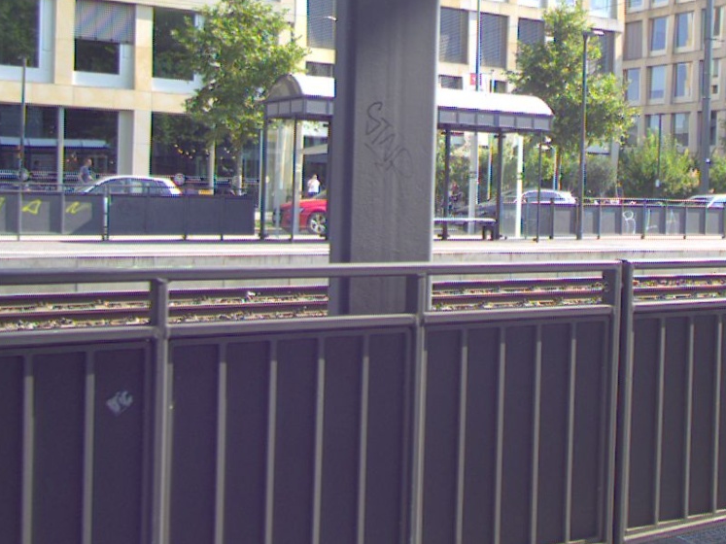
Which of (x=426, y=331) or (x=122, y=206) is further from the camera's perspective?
(x=122, y=206)

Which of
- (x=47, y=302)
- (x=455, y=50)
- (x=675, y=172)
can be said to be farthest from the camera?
(x=455, y=50)

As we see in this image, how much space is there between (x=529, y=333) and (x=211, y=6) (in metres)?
25.4

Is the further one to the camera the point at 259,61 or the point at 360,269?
the point at 259,61

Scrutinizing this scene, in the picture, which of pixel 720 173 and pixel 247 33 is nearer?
pixel 247 33

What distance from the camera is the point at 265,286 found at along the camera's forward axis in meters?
13.1

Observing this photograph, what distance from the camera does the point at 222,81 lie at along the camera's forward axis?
2910cm

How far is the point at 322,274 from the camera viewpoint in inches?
99.8

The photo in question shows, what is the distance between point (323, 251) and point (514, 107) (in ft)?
55.0

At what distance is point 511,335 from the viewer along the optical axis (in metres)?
6.56

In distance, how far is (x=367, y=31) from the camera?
257 cm

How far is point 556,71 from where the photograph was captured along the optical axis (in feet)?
114

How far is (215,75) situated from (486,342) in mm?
24492

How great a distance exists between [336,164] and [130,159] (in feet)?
111

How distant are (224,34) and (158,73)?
792 cm

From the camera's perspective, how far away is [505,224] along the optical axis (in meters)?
21.1

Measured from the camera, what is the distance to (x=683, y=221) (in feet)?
78.1

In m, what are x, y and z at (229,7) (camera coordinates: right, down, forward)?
(-4.17, -8.01, 29.90)

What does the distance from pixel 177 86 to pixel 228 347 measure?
1227 inches

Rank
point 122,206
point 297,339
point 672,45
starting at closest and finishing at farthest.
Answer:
1. point 297,339
2. point 122,206
3. point 672,45

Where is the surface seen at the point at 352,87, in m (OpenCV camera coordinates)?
(-0.03, -0.48, 2.55)

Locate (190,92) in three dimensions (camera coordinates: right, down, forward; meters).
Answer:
(-5.54, -5.57, 30.83)

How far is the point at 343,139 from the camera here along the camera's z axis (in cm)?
258
